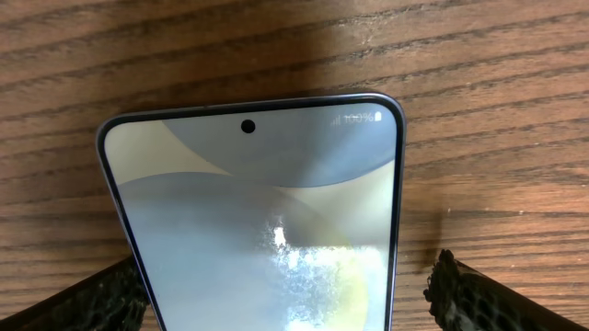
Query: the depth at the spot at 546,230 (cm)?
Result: Estimated at 9.8 cm.
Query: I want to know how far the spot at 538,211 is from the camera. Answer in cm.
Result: Somewhere near 9.5 cm.
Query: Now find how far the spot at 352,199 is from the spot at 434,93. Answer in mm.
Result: About 36 mm, straight-line.
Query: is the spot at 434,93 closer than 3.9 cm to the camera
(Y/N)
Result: N.
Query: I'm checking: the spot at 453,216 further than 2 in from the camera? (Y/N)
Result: Y.
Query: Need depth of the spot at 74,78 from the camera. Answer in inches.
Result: Looks like 2.9 in.
